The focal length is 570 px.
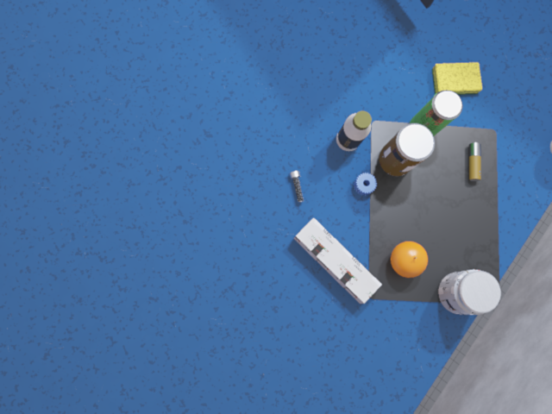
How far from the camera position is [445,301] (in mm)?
1009

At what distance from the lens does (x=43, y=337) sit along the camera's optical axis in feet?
3.191

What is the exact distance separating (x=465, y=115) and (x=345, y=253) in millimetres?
371

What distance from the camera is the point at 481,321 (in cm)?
190.7

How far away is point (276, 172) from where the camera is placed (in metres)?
1.055

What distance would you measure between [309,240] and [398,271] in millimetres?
167

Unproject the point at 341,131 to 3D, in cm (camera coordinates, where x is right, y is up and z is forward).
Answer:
(11.8, 13.5, 102.2)

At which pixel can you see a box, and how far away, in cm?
(337,261), 99.9 cm

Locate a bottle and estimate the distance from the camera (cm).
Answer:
(354,130), 97.9 cm

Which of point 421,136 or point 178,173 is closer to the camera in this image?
point 421,136

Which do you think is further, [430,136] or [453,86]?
[453,86]

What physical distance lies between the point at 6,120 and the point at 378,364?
2.618ft

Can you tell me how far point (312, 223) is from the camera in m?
1.007

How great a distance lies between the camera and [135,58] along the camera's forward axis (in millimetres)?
1070

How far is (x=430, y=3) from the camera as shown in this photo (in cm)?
103.4

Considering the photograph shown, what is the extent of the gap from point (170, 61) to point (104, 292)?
17.41 inches

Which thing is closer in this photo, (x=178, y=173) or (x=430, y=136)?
(x=430, y=136)

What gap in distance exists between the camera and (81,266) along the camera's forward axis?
0.998 meters

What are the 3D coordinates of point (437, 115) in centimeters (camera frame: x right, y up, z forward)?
(27.2, 15.4, 95.8)
